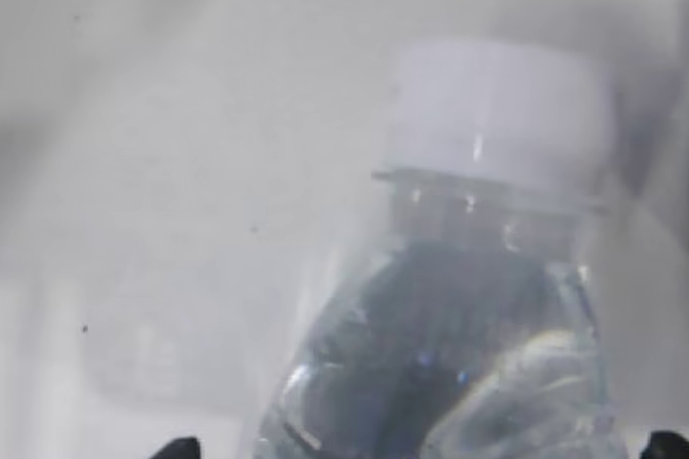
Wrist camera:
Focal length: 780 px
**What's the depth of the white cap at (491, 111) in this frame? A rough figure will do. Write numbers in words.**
Fourteen centimetres

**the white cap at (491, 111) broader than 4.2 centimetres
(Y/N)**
N

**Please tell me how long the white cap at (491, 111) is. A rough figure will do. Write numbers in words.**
Four centimetres

